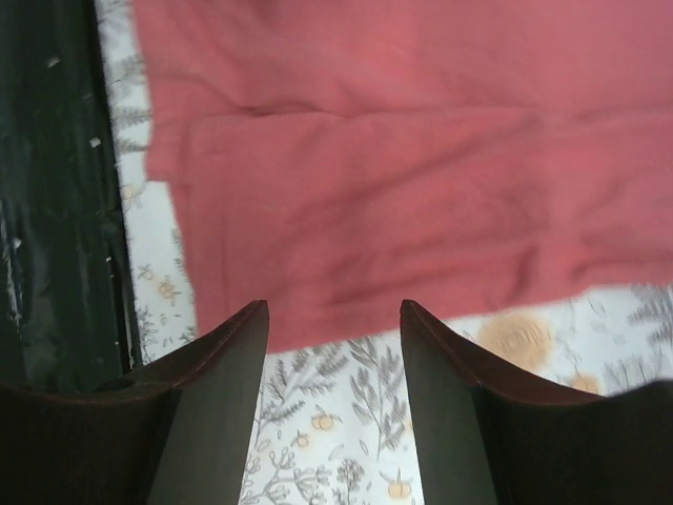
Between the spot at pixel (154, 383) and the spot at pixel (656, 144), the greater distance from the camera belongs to the spot at pixel (656, 144).
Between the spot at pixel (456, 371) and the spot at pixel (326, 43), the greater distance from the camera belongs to the spot at pixel (326, 43).
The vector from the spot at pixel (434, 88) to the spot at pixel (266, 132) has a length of 9.8 centimeters.
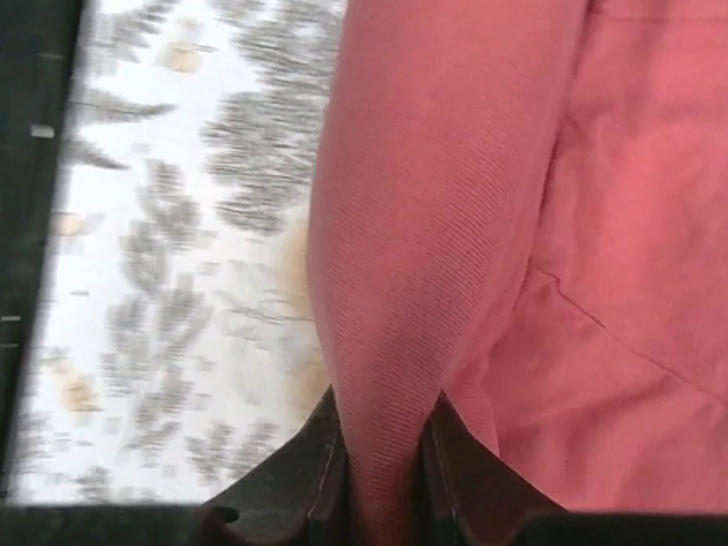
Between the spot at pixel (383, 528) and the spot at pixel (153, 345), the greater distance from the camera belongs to the spot at pixel (153, 345).
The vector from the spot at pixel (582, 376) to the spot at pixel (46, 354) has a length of 19.3 centimeters.
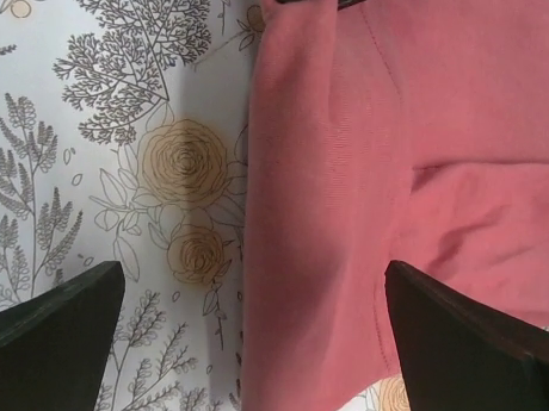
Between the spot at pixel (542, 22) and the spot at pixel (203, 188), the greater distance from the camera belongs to the spot at pixel (542, 22).
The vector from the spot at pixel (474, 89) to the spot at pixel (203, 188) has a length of 16.0 centimeters.
